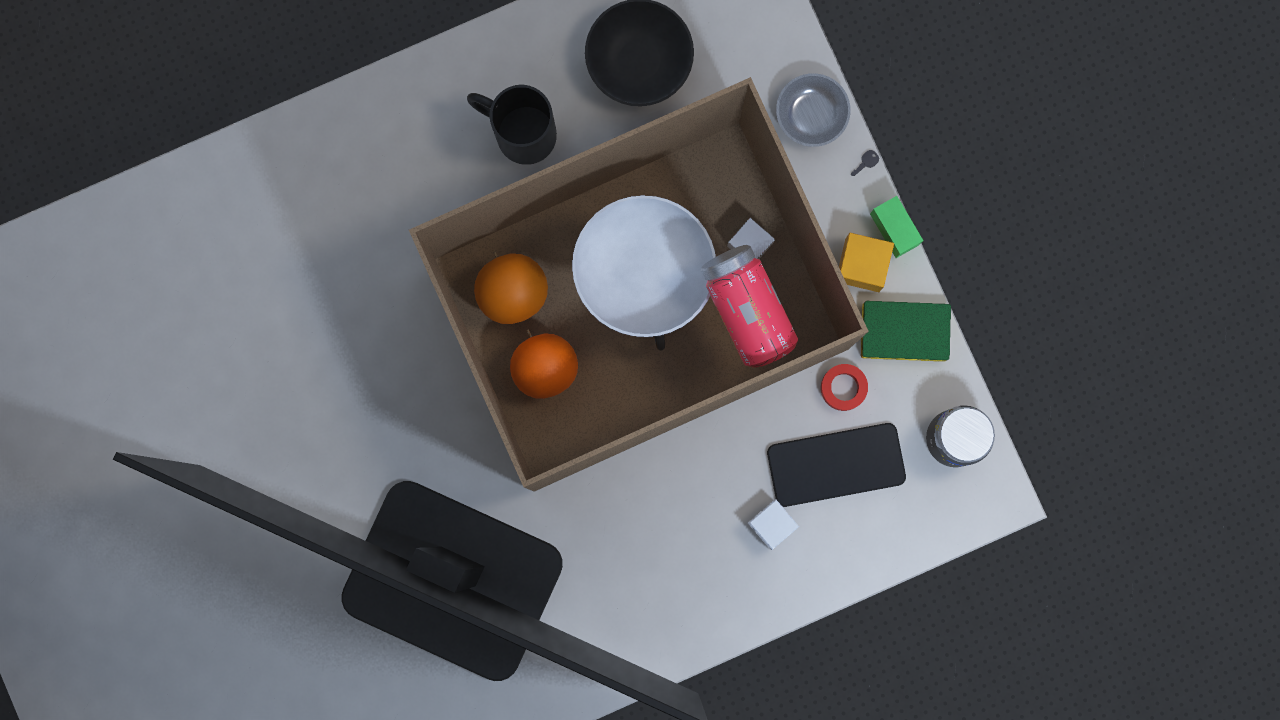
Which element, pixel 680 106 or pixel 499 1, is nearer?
pixel 680 106

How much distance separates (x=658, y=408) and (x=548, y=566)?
0.222 m

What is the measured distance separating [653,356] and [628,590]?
27.2cm

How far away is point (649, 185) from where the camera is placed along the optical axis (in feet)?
8.064

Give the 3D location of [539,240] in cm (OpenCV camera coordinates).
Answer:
(-11.7, -13.9, 245.3)

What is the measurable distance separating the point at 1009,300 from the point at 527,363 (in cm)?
115.4

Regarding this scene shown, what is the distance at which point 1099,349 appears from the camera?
128.77 inches

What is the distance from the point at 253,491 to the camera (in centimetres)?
232.3

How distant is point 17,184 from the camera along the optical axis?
329.5 centimetres

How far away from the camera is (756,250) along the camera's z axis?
241.3 cm

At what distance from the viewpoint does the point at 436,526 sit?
2418mm

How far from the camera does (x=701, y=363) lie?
244.1cm

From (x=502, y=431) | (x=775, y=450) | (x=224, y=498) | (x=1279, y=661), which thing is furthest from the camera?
(x=1279, y=661)

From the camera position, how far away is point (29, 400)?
2.441 m

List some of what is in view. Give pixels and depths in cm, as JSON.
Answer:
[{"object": "jar", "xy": [749, 307], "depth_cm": 223.9}, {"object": "phone", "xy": [836, 464], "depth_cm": 242.5}]

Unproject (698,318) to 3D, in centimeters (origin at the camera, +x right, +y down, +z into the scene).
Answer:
(6.8, -4.8, 244.5)

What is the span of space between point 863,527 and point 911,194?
989mm
